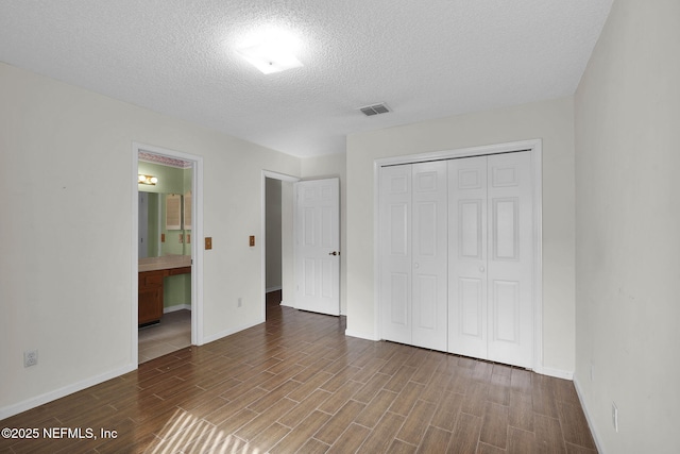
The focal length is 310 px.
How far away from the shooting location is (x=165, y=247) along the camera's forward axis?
528 centimetres

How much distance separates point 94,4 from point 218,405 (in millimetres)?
2743

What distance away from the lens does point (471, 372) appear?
9.79ft

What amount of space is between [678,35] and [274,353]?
366 cm

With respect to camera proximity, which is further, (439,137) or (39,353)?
(439,137)

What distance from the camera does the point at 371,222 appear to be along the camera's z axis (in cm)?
387

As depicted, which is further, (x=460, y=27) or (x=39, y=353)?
(x=39, y=353)

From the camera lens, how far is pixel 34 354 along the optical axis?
2.41 m

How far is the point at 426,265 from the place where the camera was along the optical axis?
140 inches

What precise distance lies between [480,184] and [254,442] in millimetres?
2995

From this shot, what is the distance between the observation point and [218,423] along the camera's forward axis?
2213 mm

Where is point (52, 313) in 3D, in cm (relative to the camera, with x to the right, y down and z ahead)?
(-232, 70, 252)

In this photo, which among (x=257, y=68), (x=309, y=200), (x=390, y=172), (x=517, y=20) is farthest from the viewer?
(x=309, y=200)

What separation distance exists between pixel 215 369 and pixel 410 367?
194 centimetres

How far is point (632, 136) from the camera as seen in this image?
141 centimetres

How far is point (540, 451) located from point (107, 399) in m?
3.18

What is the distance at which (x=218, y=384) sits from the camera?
278cm

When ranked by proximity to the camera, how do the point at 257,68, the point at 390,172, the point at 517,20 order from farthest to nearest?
the point at 390,172
the point at 257,68
the point at 517,20

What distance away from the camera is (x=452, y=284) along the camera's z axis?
340 centimetres

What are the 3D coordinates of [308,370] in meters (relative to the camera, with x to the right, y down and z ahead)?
(-0.31, 1.40, 3.04)

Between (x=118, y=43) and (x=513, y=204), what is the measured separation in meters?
3.48

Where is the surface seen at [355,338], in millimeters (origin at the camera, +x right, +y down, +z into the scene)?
(194, 1402, 3916)

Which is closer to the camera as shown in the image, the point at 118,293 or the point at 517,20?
the point at 517,20
